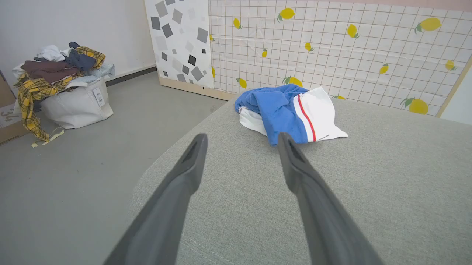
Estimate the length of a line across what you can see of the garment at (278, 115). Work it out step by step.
True span ≈ 19.5 cm
Endpoints: (240, 120), (334, 108)
Span in the image = √((334 − 240)² + (120 − 108)²) = 95 px
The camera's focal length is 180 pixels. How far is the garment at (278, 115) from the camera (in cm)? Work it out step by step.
Distance from the camera = focal length × true span / span in the image = 180 × 19.5 / 95 = 36.9 cm
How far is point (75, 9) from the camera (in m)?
1.22
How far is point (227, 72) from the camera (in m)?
1.20
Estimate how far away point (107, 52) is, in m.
1.51
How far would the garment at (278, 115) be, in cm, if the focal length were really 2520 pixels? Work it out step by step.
Distance from the camera = focal length × true span / span in the image = 2520 × 19.5 / 95 = 517.3 cm
